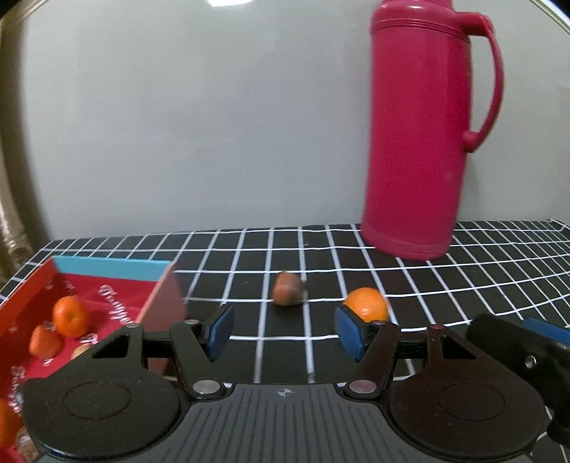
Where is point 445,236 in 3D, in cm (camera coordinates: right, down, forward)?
(20.0, -1.1, 28.8)

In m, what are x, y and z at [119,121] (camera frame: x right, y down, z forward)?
(-0.261, -0.196, 0.329)

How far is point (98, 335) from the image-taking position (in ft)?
0.635

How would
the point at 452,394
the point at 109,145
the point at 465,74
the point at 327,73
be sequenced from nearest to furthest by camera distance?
the point at 452,394 < the point at 465,74 < the point at 327,73 < the point at 109,145

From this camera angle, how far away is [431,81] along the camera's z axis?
7.97 inches

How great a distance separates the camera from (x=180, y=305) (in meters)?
0.215

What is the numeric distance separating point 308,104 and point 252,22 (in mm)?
149

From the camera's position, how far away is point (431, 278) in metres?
0.264

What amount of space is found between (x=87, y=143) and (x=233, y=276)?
0.356 m

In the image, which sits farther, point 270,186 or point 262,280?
point 270,186

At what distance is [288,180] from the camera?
14.95 inches

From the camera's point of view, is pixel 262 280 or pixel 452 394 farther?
pixel 262 280

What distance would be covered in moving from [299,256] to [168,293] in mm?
165

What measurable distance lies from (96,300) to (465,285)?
406 millimetres

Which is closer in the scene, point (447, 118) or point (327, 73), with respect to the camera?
point (447, 118)

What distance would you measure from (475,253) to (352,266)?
18.8cm

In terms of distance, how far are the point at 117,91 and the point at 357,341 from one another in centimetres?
45.3

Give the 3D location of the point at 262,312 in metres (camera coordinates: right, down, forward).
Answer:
(-0.021, 0.061, 0.235)

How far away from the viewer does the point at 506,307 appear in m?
0.208

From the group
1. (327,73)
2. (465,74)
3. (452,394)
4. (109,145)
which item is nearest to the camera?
(452,394)

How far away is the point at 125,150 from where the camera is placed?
1.158 feet

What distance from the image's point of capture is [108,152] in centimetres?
35.2

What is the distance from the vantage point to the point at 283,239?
0.351m
